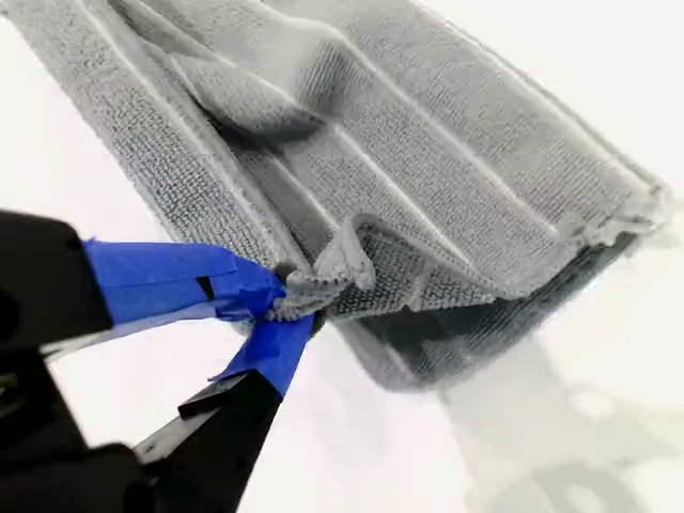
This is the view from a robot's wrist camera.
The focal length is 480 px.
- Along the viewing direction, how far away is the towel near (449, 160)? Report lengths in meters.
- I'd say 0.188m.
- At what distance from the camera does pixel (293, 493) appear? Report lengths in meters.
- 0.263m or so.
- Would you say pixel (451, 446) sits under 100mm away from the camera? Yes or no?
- no
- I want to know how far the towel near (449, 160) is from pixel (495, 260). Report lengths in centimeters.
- Approximately 4.3cm.
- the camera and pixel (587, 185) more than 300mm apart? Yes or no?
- no
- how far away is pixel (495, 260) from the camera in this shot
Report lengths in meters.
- Its depth is about 0.177m.
